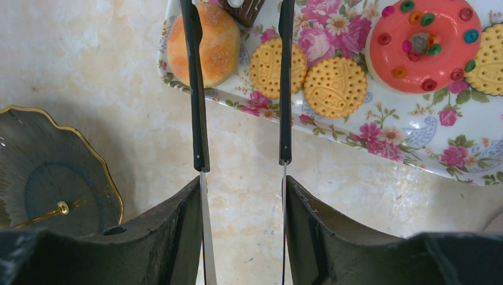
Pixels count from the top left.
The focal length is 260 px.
[request] To get closer to the red doughnut, which way should the gripper slide sideways in the camera's view, right or left?
[reply] Right.
[request] Turned upside down, would this picture show the red doughnut on the gripper's right?
[reply] No.
